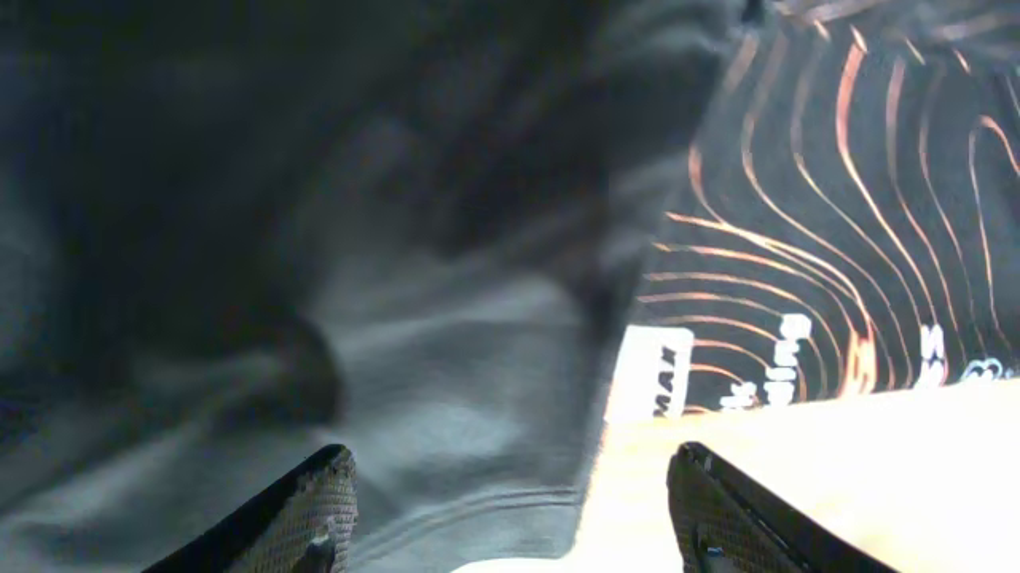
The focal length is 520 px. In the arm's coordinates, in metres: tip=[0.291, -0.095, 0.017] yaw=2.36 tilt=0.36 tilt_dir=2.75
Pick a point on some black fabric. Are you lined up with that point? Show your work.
Black fabric: pixel (400, 320)
Going straight down, the gripper lands at: (467, 391)
Error right in the picture ≈ -0.014 m
Error up in the picture ≈ 0.020 m
Picture right, in the arm's axes = (cos(yaw), sin(yaw)) = (cos(2.36), sin(2.36)) = (-0.710, 0.704)
Picture up, in the arm's axes = (-sin(yaw), cos(yaw)) = (-0.704, -0.710)
Move = error right × picture right + error up × picture up = -0.014 × (-0.710, 0.704) + 0.020 × (-0.704, -0.710) = (-0.004, -0.024) m
New position = tip + move = (0.291, -0.095) + (-0.004, -0.024) = (0.287, -0.119) m
Distance to move = √((-0.004)² + (-0.024)²) = 0.024 m
Lined up (within 0.02 m)? 0.024 ≥ 0.02, so no
